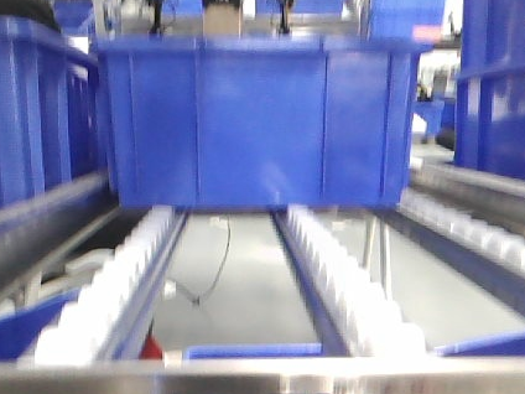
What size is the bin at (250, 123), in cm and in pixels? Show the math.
Real span ≈ 32.3 cm
Endpoints: (112, 123), (410, 123)
Apparent span = 410 - 112 = 298 px
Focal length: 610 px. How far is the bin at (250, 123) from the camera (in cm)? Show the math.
Depth = focal length × real span / apparent span = 610 × 32.3 / 298 = 66.1 cm
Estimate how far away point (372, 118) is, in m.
0.659
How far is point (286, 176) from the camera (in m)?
0.671
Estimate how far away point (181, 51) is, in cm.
62.5
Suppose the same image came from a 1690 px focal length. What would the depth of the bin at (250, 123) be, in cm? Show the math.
Depth = focal length × real span / apparent span = 1690 × 32.3 / 298 = 183.2 cm
